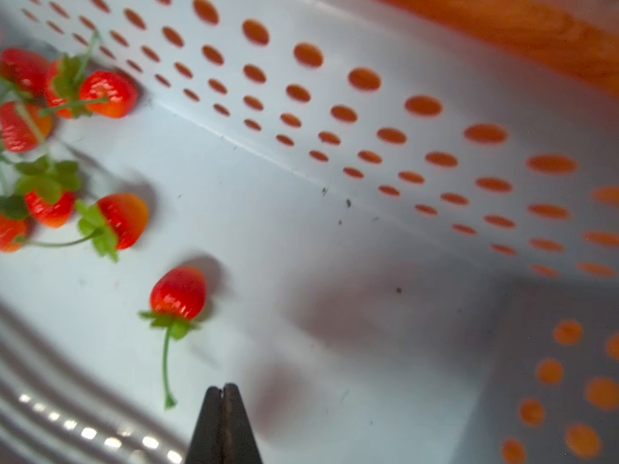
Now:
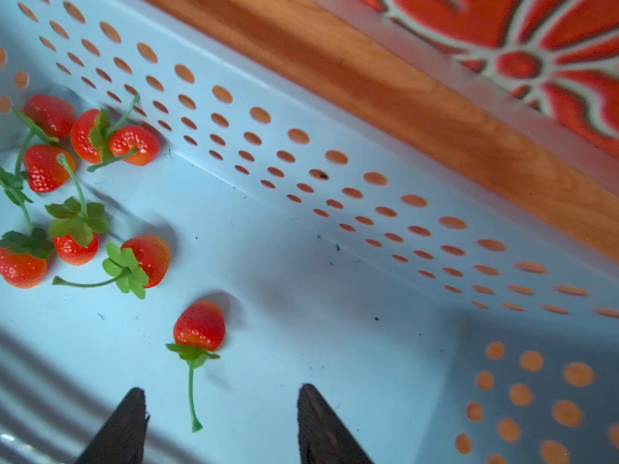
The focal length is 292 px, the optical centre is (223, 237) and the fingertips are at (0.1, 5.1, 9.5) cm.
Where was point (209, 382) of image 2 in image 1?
[192, 356]
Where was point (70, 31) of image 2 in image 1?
out of view
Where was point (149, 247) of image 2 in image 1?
[121, 204]
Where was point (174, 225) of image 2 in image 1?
[154, 183]
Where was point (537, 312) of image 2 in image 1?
out of view
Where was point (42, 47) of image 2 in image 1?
out of view
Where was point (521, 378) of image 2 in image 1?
[605, 372]
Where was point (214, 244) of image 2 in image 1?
[200, 203]
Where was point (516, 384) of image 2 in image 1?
[593, 379]
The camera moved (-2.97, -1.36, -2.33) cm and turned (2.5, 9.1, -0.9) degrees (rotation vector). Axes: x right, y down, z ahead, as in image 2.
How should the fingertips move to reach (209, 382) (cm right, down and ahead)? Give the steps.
In image 1: (192, 356)
Lens distortion: small
Corrected for the turn = (192, 356) rotated by (-2.5, -9.1, 0.9) degrees = (141, 374)
Shift in x = 141 - 209 = -68 px
Pixels from centre = 141 - 223 = -82 px
Depth = (focal length * move right - pixels from centre * move ahead) / shift = (292 * (-2.97) - (-82) * (-2.33)) / (-68) = (-867.24 - 191.06) / (-68) = -1058.3 / (-68) = 15.6 cm
Right of the camera: about -0.7 cm
Down from the camera: about 7.3 cm
Offset = (right, down, depth) - fingertips = (-0.7, 7.3, 15.6) - (0.1, 5.1, 9.5) = (-0.8, 2.2, 6.1) cm
Between the fingers? no
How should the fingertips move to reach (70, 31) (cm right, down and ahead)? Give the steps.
In image 1: out of view, so can't triangulate
Depth: about 11.9 cm
Right of the camera: about -6.2 cm
Down from the camera: about -7.8 cm
Offset = (right, down, depth) - fingertips = (-6.2, -7.8, 11.9) - (0.1, 5.1, 9.5) = (-6.3, -12.9, 2.4) cm
Between the fingers? no
